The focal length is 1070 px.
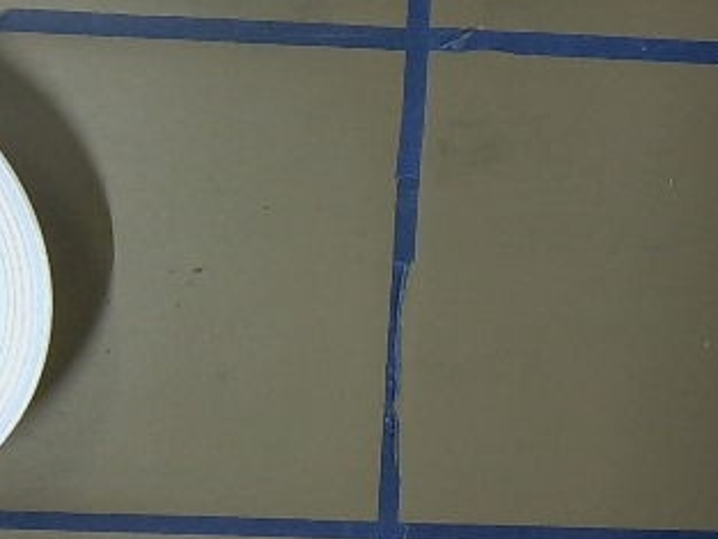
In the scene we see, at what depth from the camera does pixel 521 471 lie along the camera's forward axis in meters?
0.520

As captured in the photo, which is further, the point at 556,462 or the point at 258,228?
the point at 556,462

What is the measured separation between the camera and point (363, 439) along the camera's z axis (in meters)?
0.518

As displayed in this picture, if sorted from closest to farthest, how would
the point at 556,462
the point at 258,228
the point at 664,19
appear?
the point at 664,19, the point at 258,228, the point at 556,462

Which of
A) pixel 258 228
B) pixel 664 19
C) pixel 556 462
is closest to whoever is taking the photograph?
pixel 664 19

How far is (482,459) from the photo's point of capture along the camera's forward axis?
0.519 metres

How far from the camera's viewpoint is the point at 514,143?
1.541ft

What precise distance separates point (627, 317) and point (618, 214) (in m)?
0.050

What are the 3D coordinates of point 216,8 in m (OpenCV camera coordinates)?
(-0.061, -0.112, 0.455)

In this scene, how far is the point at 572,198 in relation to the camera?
47.7cm

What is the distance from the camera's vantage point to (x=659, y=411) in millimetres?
508

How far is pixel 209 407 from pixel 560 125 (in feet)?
0.689

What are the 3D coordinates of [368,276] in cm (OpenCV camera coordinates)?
(0.4, 0.3, 49.1)

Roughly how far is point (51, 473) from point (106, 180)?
5.83 inches

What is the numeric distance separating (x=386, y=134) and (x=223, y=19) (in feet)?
0.283

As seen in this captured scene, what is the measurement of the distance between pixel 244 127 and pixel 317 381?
0.125 metres

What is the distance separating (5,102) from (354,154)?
15.3 cm

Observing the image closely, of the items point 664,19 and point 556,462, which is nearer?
point 664,19

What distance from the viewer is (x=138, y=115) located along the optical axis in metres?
0.471

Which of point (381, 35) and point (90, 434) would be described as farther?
point (90, 434)

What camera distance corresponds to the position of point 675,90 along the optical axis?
46.0 centimetres

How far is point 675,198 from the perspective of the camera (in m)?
0.475

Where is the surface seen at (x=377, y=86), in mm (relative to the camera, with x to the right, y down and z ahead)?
(8, -80, 463)
